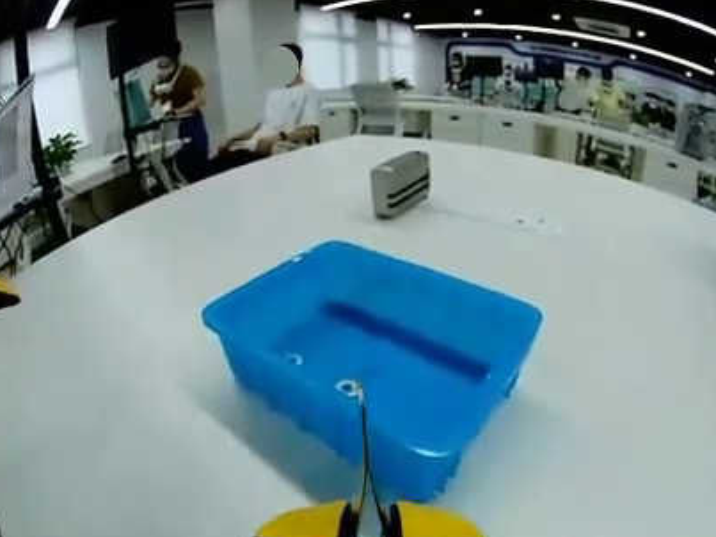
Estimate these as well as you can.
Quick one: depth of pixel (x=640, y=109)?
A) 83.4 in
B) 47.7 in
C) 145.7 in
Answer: C) 145.7 in
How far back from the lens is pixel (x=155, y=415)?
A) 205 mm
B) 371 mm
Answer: A) 205 mm
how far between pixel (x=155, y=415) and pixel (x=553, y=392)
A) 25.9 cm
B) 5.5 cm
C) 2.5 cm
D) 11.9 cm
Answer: A) 25.9 cm
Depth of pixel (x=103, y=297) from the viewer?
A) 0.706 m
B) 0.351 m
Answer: B) 0.351 m
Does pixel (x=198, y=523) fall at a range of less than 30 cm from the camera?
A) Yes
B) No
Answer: A) Yes
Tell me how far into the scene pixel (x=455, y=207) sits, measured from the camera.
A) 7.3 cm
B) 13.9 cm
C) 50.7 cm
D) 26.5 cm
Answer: C) 50.7 cm
